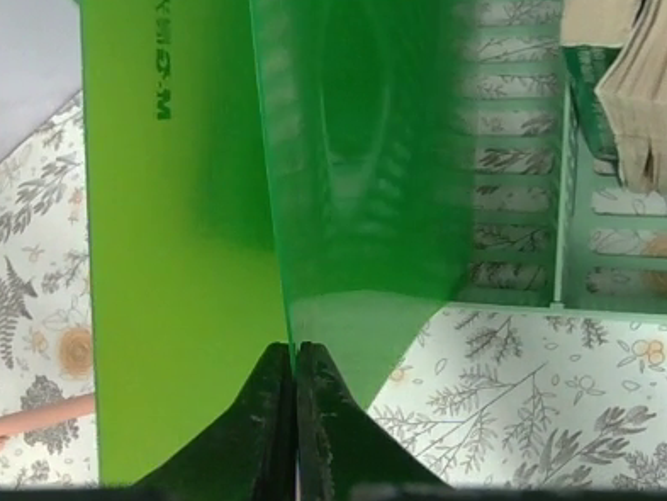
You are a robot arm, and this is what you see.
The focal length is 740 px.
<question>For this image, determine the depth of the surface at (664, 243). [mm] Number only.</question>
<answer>433</answer>
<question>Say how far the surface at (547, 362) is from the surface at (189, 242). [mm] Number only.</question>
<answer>349</answer>
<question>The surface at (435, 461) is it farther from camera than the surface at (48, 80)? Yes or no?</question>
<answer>No</answer>
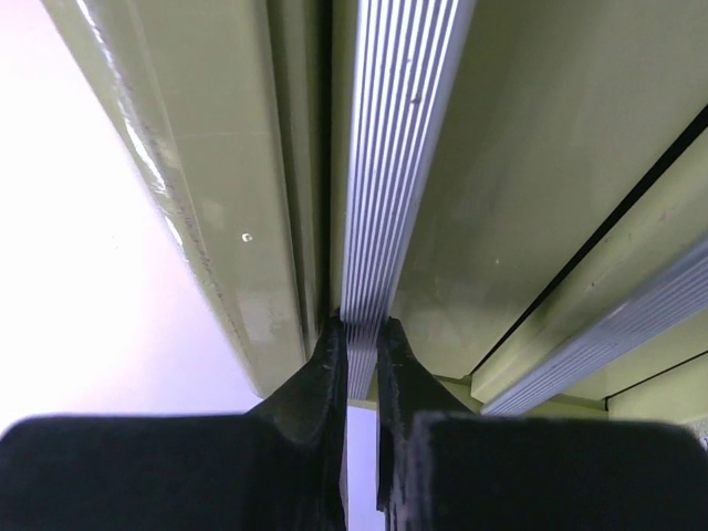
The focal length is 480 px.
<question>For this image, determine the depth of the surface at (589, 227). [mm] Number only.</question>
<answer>110</answer>
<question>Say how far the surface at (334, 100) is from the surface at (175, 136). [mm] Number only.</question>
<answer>28</answer>
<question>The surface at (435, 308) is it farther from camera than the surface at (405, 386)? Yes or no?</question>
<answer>Yes</answer>
